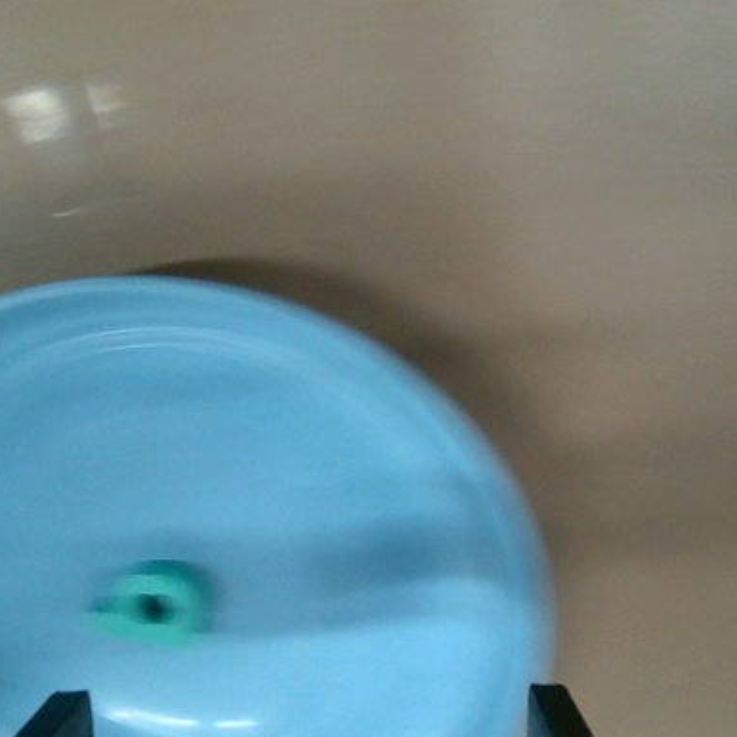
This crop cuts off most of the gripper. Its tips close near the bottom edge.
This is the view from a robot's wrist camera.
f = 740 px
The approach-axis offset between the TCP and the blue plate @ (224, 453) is 4.1 centimeters.
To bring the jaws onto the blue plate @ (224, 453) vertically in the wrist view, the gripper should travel 5.1 centimeters up.
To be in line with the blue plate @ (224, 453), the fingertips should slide 2.7 centimeters to the left.
